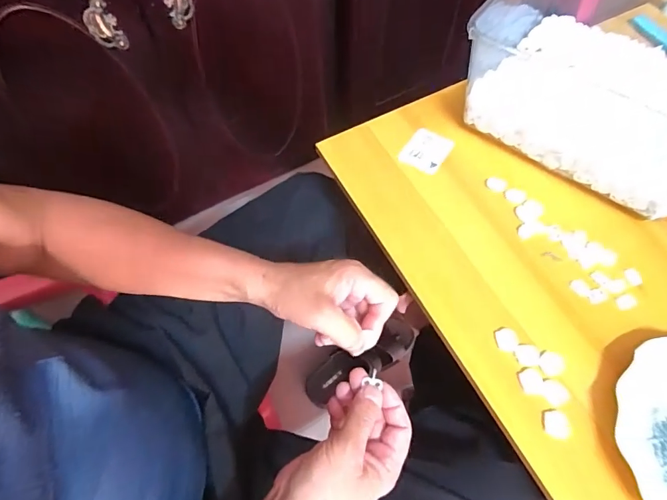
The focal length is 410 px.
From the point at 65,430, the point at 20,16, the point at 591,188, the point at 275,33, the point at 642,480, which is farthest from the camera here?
the point at 275,33

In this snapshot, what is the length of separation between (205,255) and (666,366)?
445 millimetres

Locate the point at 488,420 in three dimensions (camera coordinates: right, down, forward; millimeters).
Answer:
(171, 188, 448)

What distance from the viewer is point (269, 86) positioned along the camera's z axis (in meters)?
1.022

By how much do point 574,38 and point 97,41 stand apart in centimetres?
67.6

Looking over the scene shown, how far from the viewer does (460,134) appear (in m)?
0.532

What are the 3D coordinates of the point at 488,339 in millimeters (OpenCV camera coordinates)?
(156, 90, 410)

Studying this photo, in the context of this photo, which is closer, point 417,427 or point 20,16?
point 417,427

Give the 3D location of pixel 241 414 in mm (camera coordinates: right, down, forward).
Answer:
(-106, 189, 468)

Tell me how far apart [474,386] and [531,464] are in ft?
0.254

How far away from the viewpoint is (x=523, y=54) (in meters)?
0.544

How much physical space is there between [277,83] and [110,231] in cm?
77.3

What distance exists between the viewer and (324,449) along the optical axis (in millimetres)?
318

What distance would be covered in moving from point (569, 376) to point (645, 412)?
0.066 meters

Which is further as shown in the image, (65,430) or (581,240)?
(581,240)

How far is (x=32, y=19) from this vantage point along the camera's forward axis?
1.807ft

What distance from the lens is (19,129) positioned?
0.615 m

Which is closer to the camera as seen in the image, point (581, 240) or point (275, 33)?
point (581, 240)

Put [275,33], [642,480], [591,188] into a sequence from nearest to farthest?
1. [642,480]
2. [591,188]
3. [275,33]

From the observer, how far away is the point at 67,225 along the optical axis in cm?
35.1

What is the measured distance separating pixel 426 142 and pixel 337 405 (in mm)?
338

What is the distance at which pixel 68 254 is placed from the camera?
0.357 meters

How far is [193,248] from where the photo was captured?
1.224 ft
